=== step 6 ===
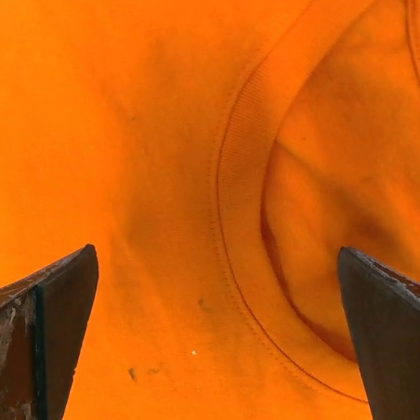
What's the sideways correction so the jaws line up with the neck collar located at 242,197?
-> 1.0 centimetres right
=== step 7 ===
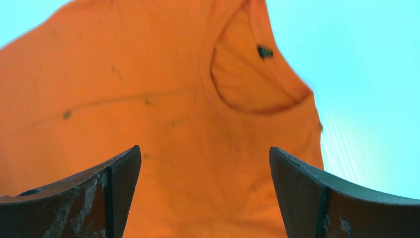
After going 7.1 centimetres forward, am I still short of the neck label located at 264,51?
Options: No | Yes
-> Yes
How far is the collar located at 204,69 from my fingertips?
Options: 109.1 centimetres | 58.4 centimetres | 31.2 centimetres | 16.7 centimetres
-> 16.7 centimetres
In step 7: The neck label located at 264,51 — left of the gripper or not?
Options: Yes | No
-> No
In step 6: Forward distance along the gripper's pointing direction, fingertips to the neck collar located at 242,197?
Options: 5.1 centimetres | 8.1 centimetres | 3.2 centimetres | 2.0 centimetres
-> 2.0 centimetres
